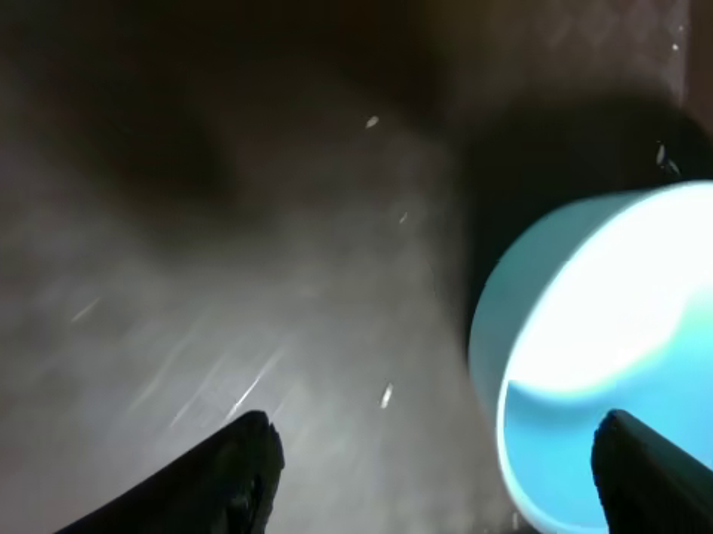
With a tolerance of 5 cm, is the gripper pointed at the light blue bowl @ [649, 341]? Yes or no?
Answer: No
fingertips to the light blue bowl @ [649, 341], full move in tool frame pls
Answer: 9.1 cm to the right / 4.2 cm down / 9.4 cm forward
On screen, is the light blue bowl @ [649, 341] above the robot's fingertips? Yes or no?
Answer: Yes
